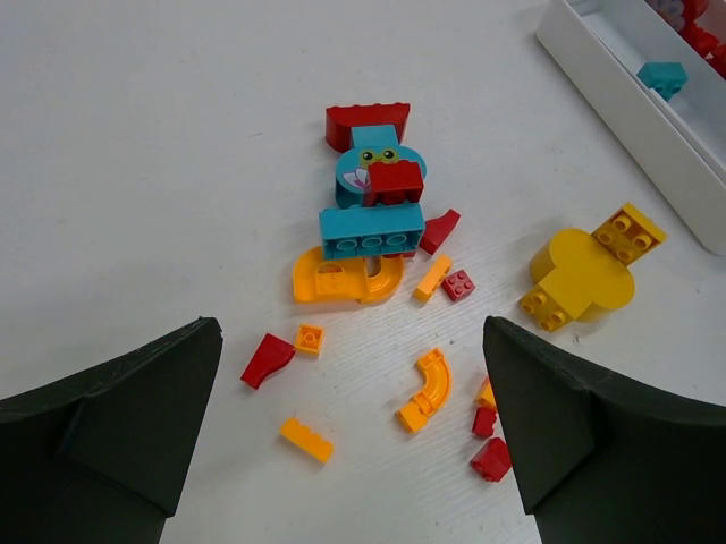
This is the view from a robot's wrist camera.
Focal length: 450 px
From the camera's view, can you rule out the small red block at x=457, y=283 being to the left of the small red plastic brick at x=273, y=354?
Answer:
yes
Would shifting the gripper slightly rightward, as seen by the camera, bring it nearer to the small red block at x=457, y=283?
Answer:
yes
